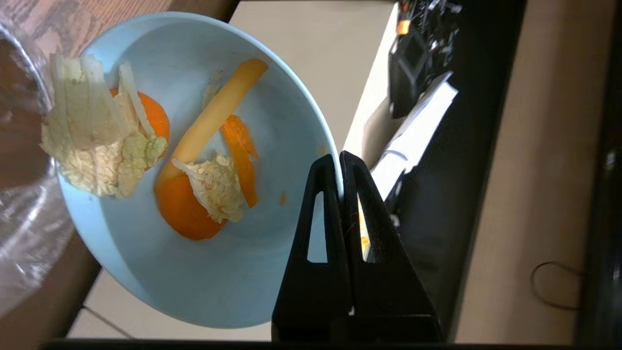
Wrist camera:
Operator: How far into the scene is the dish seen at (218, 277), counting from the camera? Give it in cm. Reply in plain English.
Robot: The dish seen at (218, 277) lies at roughly 15.3 cm from the camera.
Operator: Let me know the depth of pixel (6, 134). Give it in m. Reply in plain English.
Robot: Pixel (6, 134) appears at a camera distance of 0.213 m.
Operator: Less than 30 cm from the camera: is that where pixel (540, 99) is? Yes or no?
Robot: no
